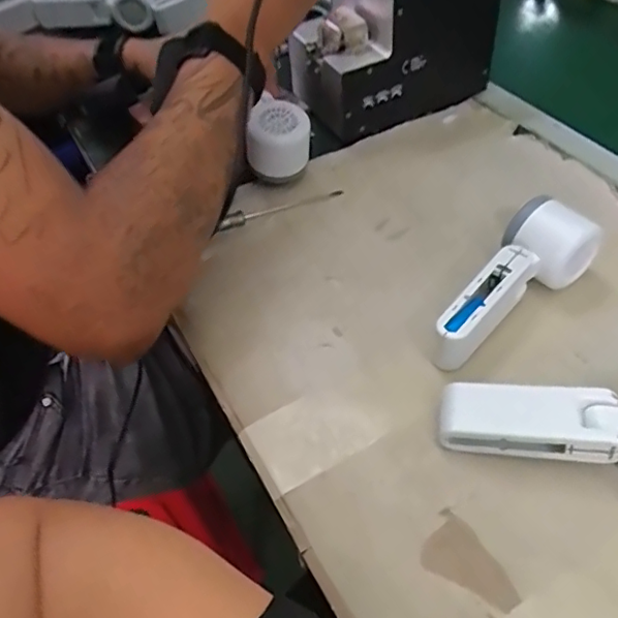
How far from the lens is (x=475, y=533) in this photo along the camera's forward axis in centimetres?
34.2

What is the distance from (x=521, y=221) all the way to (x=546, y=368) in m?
0.11

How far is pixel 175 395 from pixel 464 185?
338mm

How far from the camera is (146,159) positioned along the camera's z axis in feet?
1.21

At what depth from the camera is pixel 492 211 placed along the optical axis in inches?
20.36

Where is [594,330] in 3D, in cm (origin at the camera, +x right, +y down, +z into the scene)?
(21.0, 1.6, 43.7)

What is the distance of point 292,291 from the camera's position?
46.2 centimetres

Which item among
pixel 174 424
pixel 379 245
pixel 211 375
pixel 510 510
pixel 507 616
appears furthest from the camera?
pixel 174 424

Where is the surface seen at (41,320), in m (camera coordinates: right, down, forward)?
(-0.161, 0.007, 0.358)

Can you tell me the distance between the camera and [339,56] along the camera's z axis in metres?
0.56

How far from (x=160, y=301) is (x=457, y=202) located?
288 mm

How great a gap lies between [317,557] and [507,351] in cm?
19.8

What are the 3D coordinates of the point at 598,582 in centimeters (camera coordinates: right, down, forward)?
(15.6, 14.7, 32.0)

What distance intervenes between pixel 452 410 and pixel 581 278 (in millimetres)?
175

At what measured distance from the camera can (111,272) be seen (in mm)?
345

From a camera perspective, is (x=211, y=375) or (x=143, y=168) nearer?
(x=143, y=168)

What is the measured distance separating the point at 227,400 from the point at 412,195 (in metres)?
0.26

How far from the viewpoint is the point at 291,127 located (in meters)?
0.51

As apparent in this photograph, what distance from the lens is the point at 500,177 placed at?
54.4cm

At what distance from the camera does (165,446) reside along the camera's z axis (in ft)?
1.97

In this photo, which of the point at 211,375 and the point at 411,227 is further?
the point at 411,227

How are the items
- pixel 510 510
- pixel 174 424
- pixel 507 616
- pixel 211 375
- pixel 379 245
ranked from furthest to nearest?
pixel 174 424 → pixel 379 245 → pixel 211 375 → pixel 510 510 → pixel 507 616
